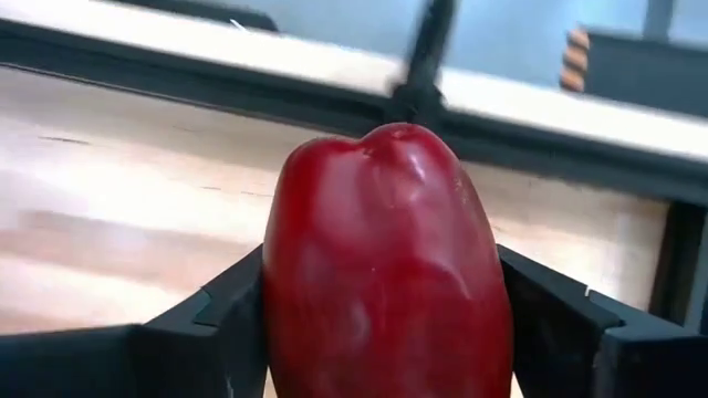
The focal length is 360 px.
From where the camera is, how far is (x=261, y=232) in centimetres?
18.6

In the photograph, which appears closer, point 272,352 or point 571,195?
point 272,352

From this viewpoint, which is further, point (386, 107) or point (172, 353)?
point (386, 107)

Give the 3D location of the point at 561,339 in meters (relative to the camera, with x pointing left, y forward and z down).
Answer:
(-0.041, 0.073, 0.029)

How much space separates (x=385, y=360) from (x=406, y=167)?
1.55 inches

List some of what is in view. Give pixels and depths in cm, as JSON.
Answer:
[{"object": "black frame rail", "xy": [166, 66], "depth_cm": 17.6}, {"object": "dark red fruit", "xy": [386, 254], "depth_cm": 7.3}]

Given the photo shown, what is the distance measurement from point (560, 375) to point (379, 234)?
48 millimetres

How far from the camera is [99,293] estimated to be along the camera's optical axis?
0.613 ft

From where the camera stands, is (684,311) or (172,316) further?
(684,311)

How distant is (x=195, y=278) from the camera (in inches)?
7.33

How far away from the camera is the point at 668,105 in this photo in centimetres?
19.1

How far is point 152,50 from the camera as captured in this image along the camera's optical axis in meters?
0.175

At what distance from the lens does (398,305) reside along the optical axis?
0.233ft

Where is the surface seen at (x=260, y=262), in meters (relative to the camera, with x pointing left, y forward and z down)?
(0.026, 0.091, 0.016)

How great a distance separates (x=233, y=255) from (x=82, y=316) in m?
0.087

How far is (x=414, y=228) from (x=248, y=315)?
3.9 centimetres

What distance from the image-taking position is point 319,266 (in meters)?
0.074

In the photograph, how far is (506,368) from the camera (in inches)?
3.06
